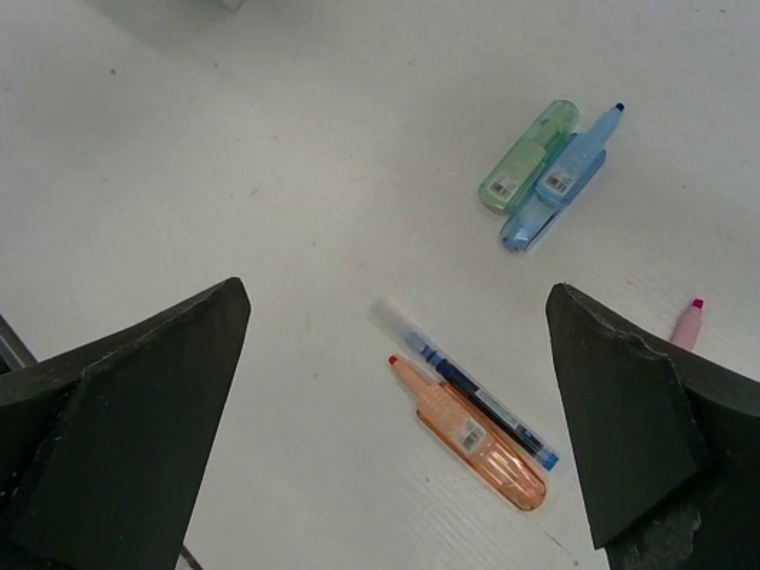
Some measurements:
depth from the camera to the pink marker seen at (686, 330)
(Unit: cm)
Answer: 30.7 cm
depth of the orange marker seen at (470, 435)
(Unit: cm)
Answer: 31.9 cm
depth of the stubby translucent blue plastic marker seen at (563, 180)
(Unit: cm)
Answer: 34.3 cm
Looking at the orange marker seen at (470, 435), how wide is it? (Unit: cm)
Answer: 2.5 cm
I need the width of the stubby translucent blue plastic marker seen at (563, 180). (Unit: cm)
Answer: 2.4 cm
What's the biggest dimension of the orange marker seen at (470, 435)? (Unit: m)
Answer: 0.118 m
